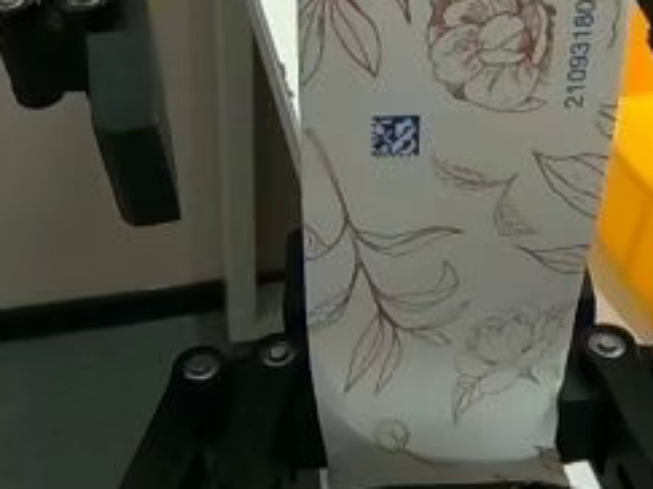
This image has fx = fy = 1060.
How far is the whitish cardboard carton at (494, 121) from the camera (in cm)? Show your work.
Real span ≈ 3.5 cm
Edge pixels: (306, 132), (614, 115)
Apparent span = √((614 − 306)² + (132 − 115)²) = 308 px
Distance = focal length × real span ÷ apparent span = 1060 × 3.5 ÷ 308 = 12.0 cm
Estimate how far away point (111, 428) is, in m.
1.178
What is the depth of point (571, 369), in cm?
15.2
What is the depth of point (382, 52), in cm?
11.4
